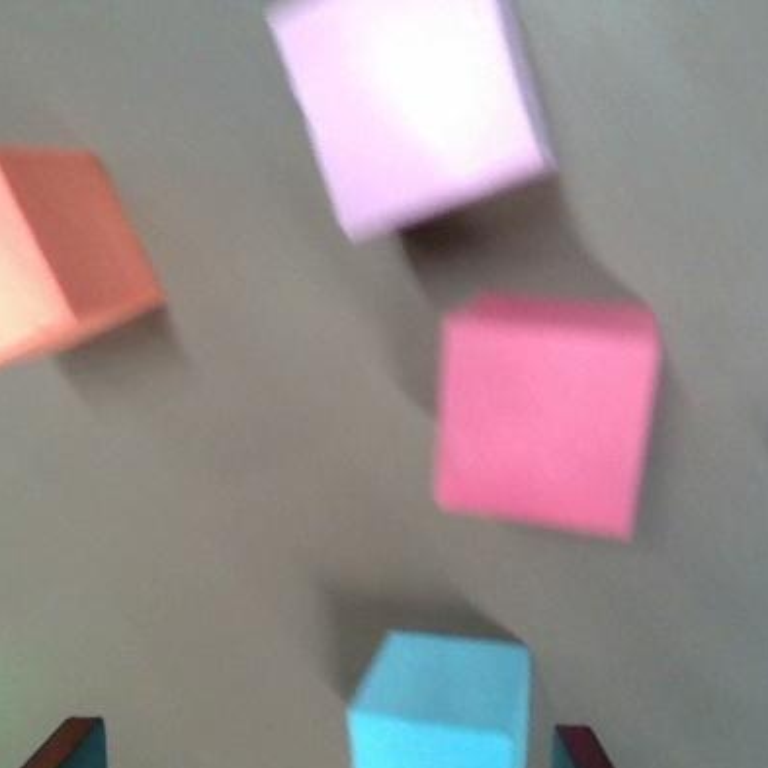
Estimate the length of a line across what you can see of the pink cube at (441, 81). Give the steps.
Actual span ≈ 6.0 cm
Opposite edges: (309, 125), (521, 55)
Span in the image = √((521 - 309)² + (125 - 55)²) = 223 px
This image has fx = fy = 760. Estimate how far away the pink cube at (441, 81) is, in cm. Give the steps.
Depth = focal length × actual span / span in the image = 760 × 6.0 / 223 = 20.4 cm
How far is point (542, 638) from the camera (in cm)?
31.8
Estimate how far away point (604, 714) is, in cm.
32.2
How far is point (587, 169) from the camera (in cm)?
25.1
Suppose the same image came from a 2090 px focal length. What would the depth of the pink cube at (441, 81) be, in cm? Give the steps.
Depth = focal length × actual span / span in the image = 2090 × 6.0 / 223 = 56.2 cm
